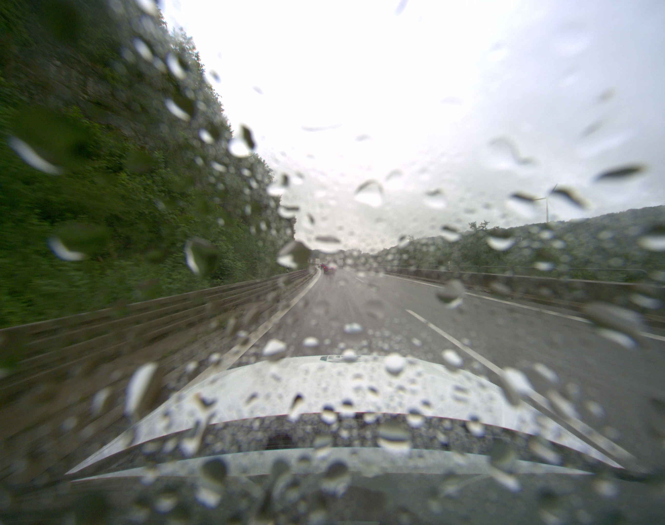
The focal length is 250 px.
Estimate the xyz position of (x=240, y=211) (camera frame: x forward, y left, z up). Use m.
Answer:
(23.70, 9.19, 4.64)

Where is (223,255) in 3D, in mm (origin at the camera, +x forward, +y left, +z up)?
(9494, 4349, 192)

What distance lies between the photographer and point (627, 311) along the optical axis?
630 centimetres

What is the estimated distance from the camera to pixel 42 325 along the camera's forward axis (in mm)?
3266

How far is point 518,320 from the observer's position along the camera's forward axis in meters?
6.31

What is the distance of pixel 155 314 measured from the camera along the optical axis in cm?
436

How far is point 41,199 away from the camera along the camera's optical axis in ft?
14.4

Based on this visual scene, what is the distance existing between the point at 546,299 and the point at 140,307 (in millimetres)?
11989

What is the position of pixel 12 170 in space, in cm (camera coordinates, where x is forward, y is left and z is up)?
(375, 489, 135)

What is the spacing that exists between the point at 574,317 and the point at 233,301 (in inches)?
370

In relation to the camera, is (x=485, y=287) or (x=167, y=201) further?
(x=485, y=287)

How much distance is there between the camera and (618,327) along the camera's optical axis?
5.50 metres

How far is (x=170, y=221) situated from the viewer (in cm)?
903

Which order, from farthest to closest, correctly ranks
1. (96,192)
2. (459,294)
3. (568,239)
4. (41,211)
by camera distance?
(568,239), (459,294), (96,192), (41,211)

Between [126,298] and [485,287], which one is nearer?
[126,298]

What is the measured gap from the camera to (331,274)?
35204 millimetres

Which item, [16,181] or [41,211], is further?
[41,211]

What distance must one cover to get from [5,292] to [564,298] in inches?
531

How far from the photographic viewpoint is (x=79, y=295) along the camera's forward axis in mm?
3892

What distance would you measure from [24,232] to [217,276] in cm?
528

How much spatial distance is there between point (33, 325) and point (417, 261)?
1432 inches

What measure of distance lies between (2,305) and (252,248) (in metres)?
13.1

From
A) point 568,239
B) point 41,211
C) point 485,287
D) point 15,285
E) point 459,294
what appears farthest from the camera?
point 568,239
